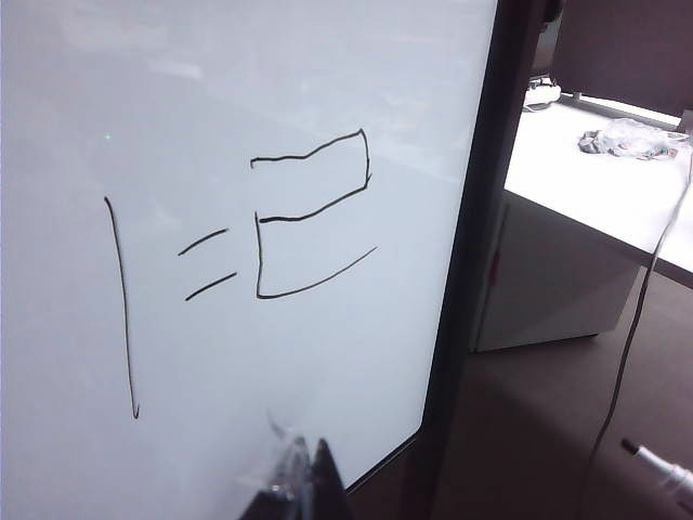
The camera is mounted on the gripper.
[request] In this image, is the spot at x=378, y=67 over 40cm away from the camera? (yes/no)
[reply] No.
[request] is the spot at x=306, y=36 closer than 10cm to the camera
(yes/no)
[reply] No.
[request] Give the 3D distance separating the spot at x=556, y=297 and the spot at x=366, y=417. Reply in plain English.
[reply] Taking depth into account, the spot at x=556, y=297 and the spot at x=366, y=417 are 122.4cm apart.
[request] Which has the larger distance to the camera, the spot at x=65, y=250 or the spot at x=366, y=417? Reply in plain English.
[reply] In terms of distance to the camera, between the spot at x=65, y=250 and the spot at x=366, y=417 the larger belongs to the spot at x=366, y=417.
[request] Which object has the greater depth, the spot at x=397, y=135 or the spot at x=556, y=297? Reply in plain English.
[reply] When the spot at x=397, y=135 and the spot at x=556, y=297 are compared by camera distance, the farther is the spot at x=556, y=297.
